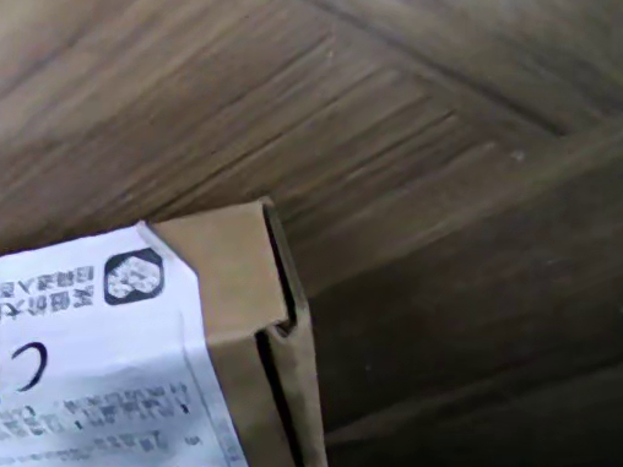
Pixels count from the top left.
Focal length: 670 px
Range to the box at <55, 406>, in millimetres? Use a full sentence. Relative to the camera, the box at <55, 406> sits at a depth of 101 millimetres.
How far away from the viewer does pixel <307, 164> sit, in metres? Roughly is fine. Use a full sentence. In camera coordinates, pixel <307, 164> has a depth of 0.13 metres.
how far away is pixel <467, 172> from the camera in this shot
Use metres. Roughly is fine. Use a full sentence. From where the picture was taken, pixel <467, 172> is about 0.14 metres away.
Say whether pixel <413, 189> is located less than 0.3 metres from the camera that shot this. Yes.
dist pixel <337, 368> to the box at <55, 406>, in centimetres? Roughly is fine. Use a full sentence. The direct distance between pixel <337, 368> and the box at <55, 406> works out to 9 centimetres.
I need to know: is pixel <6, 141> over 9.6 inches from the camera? No.
